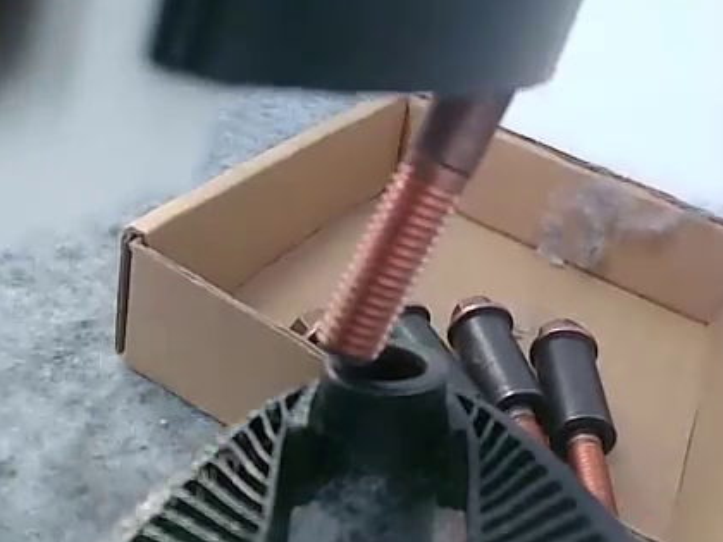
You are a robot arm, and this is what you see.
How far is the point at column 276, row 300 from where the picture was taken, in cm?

24.4cm.

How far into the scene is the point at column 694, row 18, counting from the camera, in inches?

13.7in.

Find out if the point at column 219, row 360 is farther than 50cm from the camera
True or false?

False.

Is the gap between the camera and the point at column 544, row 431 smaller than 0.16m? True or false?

False.

